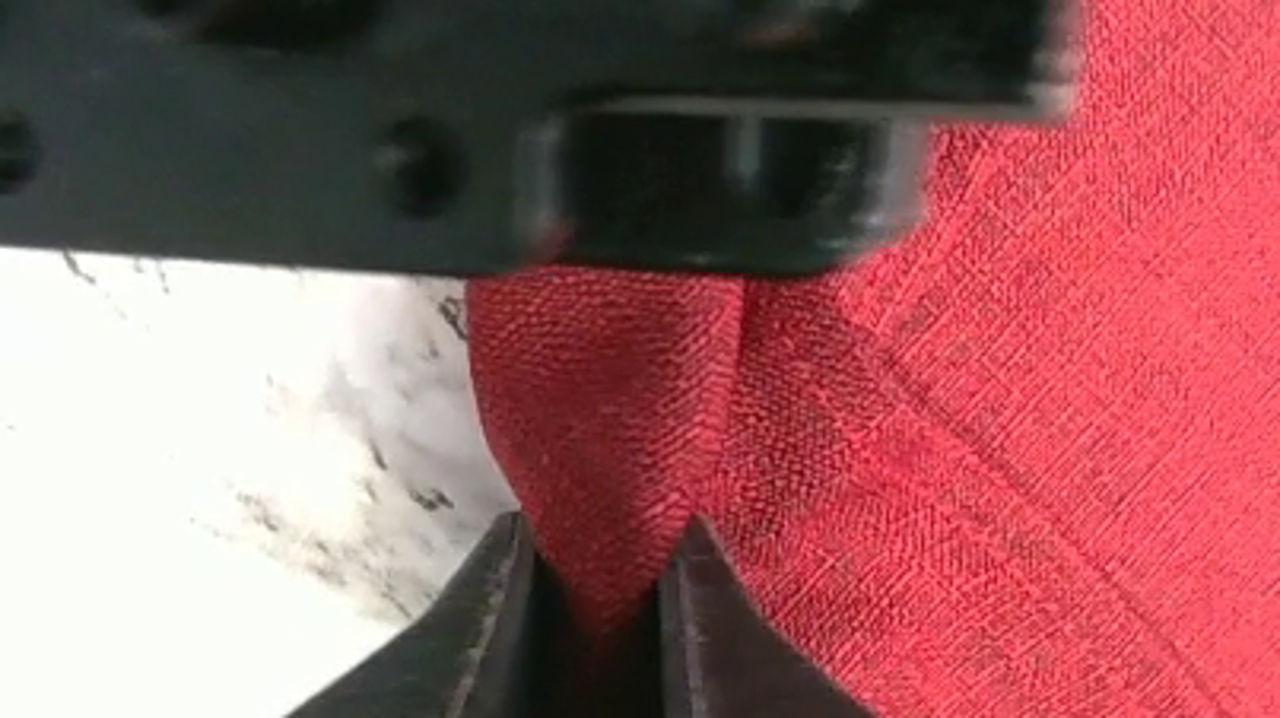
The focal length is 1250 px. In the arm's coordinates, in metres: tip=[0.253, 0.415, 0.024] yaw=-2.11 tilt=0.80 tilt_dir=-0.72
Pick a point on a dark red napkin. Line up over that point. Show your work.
Dark red napkin: pixel (1237, 430)
Where the gripper would land: (605, 546)
Error right in the image ≈ 0.089 m
Error up in the image ≈ 0.010 m
Image right, in the arm's axes = (cos(yaw), sin(yaw)) = (cos(-2.11), sin(-2.11)) = (-0.513, -0.858)
Image up, in the arm's axes = (-sin(yaw), cos(yaw)) = (0.858, -0.513)
Move = error right · image right + error up · image up = 0.089 · (-0.513, -0.858) + 0.010 · (0.858, -0.513) = (-0.037, -0.081) m
New position = tip + move = (0.253, 0.415) + (-0.037, -0.081) = (0.216, 0.334) m
Distance to move = √((-0.037)² + (-0.081)²) = 0.089 m
Lined up before the move (within 0.02 m)? 0.089 ≥ 0.02, so no
